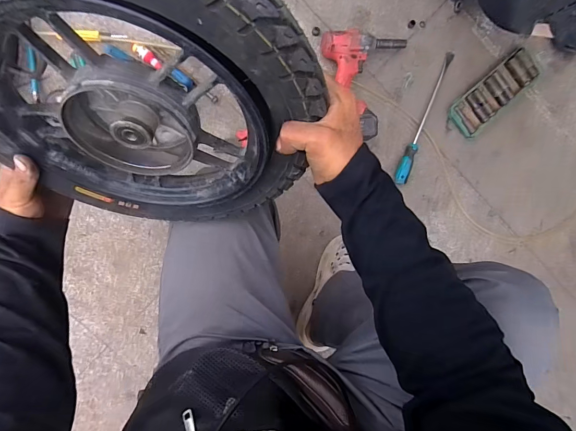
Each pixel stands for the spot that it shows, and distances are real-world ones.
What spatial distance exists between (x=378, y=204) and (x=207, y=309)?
282mm

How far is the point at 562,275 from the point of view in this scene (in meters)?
0.965

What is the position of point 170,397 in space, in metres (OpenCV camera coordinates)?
(-0.153, 0.238, 0.453)

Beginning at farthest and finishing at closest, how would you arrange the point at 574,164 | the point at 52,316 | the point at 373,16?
the point at 574,164 → the point at 373,16 → the point at 52,316

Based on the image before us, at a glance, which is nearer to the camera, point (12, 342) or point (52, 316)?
point (12, 342)

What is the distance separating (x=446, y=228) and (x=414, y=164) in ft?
0.619

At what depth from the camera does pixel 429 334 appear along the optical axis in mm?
322

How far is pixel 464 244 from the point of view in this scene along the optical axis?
915mm

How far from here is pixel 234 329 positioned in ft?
1.584

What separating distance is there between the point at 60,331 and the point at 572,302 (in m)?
1.209

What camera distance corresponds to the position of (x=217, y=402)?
40.0cm

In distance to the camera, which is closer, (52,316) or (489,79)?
(52,316)

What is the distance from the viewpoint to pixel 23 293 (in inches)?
15.55

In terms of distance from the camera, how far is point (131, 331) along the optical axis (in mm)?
813

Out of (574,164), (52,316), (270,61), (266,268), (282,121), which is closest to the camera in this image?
(270,61)

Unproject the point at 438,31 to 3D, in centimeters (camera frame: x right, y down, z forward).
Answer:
(37.7, -46.3, 86.8)

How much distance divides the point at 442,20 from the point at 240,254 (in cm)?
80.7

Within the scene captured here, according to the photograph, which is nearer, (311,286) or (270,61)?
(270,61)

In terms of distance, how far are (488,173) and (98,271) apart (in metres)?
0.995

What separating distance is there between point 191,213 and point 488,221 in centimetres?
80.3

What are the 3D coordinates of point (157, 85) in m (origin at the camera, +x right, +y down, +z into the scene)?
(-0.114, -0.113, 0.302)

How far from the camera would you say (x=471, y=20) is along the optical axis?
882mm

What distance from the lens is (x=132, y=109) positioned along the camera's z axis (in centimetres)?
33.6
